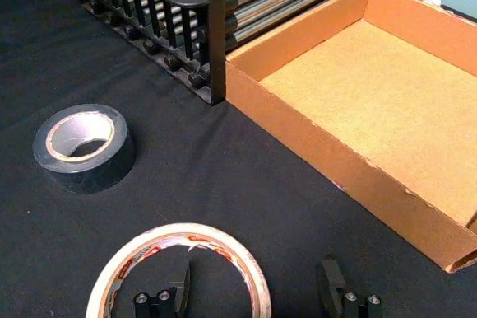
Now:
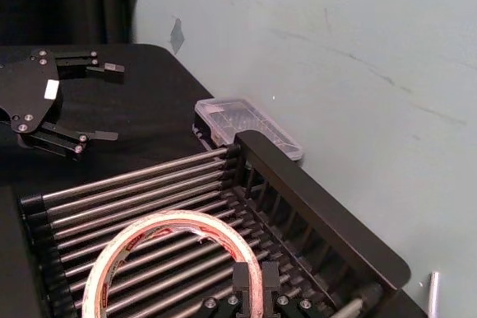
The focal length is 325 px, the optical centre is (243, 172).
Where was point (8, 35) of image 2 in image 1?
out of view
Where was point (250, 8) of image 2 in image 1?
out of view
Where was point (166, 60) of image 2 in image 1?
out of view
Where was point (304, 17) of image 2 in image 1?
out of view
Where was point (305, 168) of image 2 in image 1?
out of view
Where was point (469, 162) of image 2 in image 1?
out of view
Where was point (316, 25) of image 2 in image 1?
out of view
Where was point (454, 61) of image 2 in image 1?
out of view
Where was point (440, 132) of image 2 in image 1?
out of view
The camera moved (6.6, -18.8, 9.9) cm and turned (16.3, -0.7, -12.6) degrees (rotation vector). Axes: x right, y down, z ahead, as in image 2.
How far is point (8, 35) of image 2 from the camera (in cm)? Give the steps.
In image 1: out of view, so can't triangulate
Depth ≈ 72.1 cm
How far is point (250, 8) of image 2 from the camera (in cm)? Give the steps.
In image 1: out of view, so can't triangulate
Depth ≈ 47.3 cm
